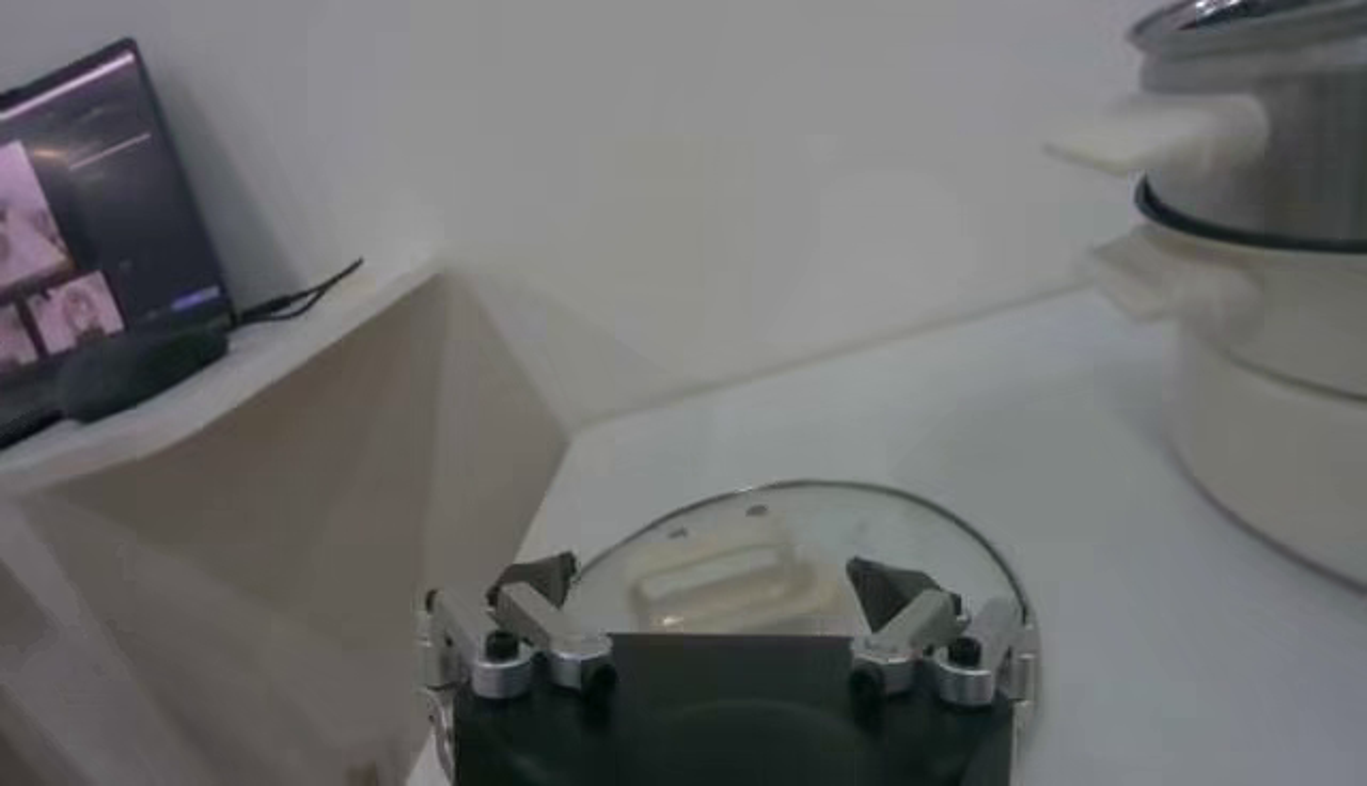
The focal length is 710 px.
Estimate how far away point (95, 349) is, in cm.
42.9
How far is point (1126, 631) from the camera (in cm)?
29.8
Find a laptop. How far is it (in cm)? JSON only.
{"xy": [112, 272], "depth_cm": 63.3}
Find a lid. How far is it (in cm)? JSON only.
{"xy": [737, 567], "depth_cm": 32.9}
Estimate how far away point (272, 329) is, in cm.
53.9
